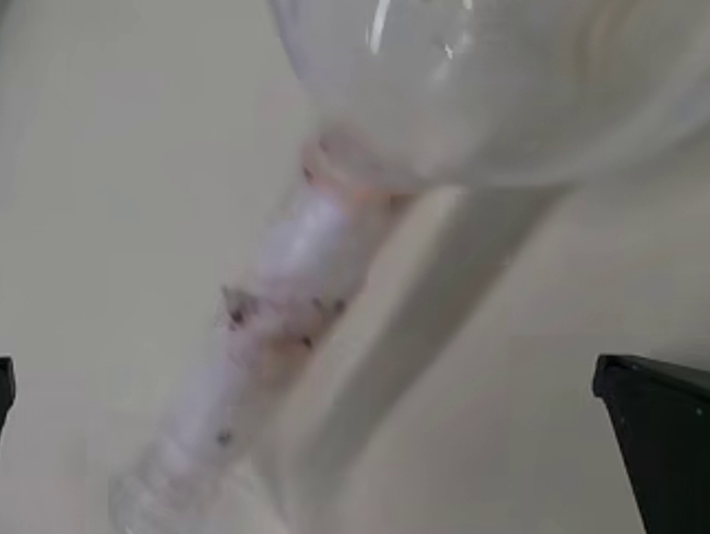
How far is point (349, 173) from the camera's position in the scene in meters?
0.14

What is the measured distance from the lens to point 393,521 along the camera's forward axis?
14.7 cm

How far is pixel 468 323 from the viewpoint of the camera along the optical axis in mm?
140

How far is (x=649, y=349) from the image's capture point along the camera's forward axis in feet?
0.35

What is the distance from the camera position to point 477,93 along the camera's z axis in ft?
0.44

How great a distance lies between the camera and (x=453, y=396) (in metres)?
0.14

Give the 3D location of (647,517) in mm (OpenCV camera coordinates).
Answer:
(30, 26, 94)

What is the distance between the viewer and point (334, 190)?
0.459 feet

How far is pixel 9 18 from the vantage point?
478 mm

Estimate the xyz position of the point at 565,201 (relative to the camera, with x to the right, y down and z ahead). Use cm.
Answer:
(2.7, -0.9, 12.1)

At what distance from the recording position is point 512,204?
0.13 meters
